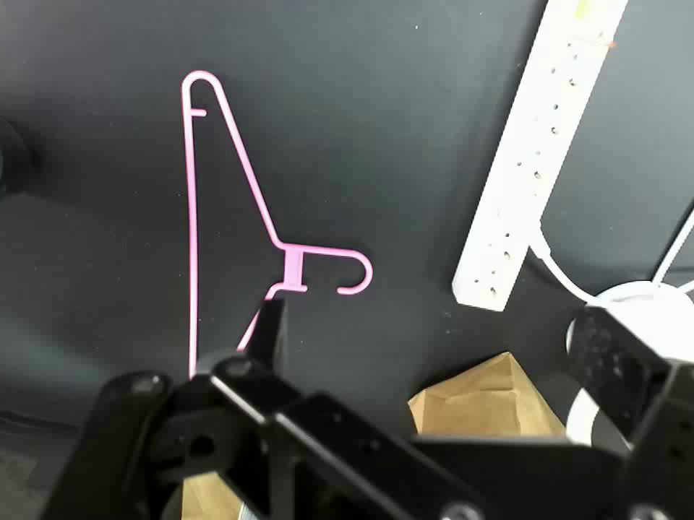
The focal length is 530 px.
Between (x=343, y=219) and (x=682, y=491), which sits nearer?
(x=682, y=491)

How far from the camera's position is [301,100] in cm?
50.2

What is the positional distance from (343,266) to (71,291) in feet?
1.049

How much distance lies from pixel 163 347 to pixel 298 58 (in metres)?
0.375

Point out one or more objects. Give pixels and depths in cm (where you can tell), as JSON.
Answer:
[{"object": "tabletop", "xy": [377, 145], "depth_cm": 51.9}, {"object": "white power strip", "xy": [533, 152], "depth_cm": 49.7}, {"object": "pink hanger", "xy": [294, 268]}]

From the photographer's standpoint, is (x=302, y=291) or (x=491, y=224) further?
(x=302, y=291)

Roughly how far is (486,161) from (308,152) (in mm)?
174

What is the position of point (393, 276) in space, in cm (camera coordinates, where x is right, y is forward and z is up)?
(5.1, 58.2, -1.8)

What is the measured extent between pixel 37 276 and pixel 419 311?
44.0cm

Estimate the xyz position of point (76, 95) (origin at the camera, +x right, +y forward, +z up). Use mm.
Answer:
(-263, 509, 160)

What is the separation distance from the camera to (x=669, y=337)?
497 millimetres

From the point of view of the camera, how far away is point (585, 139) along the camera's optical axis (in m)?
0.513

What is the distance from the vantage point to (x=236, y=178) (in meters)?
0.539

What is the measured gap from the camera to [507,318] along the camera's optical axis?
0.601 m

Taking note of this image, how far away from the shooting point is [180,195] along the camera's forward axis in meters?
0.550

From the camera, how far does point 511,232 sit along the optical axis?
0.528 m

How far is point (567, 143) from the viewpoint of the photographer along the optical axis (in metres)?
0.484

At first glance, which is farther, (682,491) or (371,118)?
(371,118)
